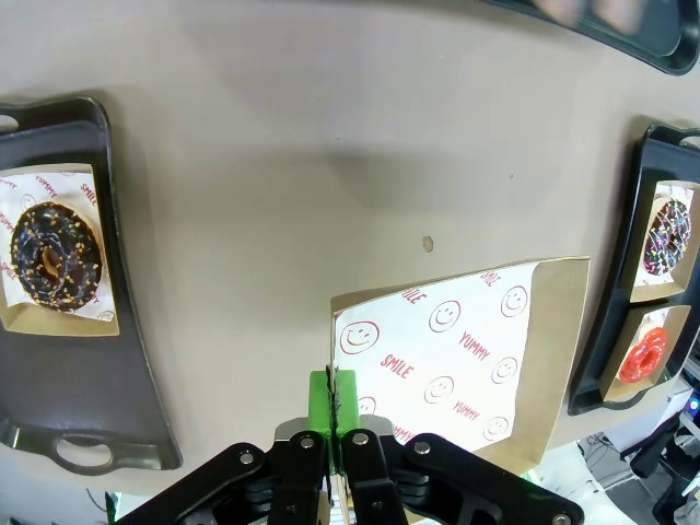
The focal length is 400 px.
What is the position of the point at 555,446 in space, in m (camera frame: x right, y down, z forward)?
(0.342, 0.285, 0.534)

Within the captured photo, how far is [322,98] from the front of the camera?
28.4 centimetres

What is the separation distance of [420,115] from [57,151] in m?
0.300

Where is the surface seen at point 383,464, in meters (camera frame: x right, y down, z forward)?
(0.009, 0.046, 0.085)

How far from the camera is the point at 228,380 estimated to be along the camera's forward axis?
1.223ft

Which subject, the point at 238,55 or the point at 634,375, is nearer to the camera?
the point at 238,55

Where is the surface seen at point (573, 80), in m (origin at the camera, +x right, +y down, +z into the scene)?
(0.219, -0.180, 0.302)

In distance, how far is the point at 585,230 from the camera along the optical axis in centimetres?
37.1

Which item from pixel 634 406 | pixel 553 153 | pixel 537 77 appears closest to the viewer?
pixel 537 77

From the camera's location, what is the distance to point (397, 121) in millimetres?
300

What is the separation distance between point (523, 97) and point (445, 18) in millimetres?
99

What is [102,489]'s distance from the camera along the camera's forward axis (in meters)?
0.418

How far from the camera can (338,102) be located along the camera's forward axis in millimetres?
287

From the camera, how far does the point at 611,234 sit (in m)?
0.380

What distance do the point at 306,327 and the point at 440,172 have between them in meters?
0.183

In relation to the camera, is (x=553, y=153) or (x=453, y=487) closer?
(x=453, y=487)

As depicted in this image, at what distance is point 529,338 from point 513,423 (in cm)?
5.9

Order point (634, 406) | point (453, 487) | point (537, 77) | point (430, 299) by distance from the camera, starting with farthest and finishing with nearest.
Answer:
point (634, 406) > point (537, 77) > point (430, 299) > point (453, 487)

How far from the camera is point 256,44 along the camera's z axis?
0.258m

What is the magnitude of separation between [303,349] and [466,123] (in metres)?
0.253

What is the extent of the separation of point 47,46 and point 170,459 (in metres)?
0.432

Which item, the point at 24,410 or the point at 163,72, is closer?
the point at 163,72

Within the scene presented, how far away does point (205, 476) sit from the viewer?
0.083m
